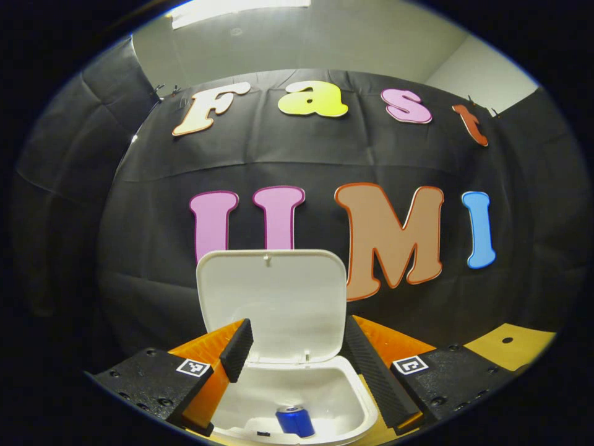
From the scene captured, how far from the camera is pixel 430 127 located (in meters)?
0.462

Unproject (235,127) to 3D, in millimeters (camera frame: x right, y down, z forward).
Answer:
(-189, -330, 512)

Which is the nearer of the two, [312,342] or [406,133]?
[312,342]

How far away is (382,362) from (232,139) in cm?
60.7

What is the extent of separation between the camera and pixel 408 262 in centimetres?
42.0

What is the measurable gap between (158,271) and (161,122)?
646 mm

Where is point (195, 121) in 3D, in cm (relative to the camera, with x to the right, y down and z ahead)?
(-35.7, -40.5, 53.3)

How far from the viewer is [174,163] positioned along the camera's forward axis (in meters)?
0.499

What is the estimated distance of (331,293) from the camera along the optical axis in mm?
220

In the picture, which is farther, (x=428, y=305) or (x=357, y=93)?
(x=357, y=93)

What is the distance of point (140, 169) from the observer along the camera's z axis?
497 millimetres

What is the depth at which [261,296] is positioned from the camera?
217 millimetres

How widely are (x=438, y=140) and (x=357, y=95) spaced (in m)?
0.320

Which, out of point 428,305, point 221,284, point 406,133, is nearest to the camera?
point 221,284

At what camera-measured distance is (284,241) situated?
43.6 cm

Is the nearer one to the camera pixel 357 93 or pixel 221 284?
pixel 221 284

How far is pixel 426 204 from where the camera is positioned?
42.4 cm

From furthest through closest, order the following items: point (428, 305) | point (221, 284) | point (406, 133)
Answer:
1. point (406, 133)
2. point (428, 305)
3. point (221, 284)

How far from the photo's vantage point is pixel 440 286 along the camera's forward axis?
0.419 metres

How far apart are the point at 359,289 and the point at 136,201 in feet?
2.347

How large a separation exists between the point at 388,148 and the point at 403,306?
48.8 cm

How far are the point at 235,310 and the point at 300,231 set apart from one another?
261mm

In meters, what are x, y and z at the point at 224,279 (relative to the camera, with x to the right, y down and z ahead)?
(-0.087, 0.077, 0.214)
